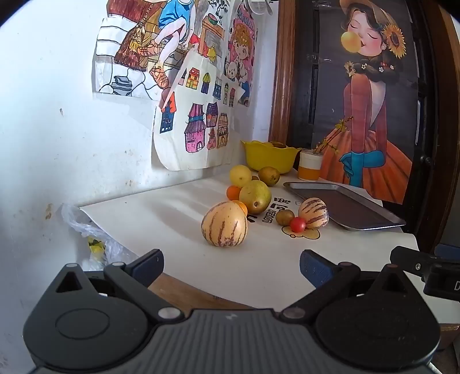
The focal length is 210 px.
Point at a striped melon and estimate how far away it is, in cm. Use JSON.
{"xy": [223, 224], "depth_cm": 22.1}
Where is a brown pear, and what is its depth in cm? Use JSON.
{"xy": [269, 176], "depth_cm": 53.2}
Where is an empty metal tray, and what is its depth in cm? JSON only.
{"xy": [345, 207], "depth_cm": 44.1}
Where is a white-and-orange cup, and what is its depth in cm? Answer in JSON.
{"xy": [310, 165], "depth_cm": 65.8}
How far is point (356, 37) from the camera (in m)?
0.716
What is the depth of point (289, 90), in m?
0.743
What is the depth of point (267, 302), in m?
0.164
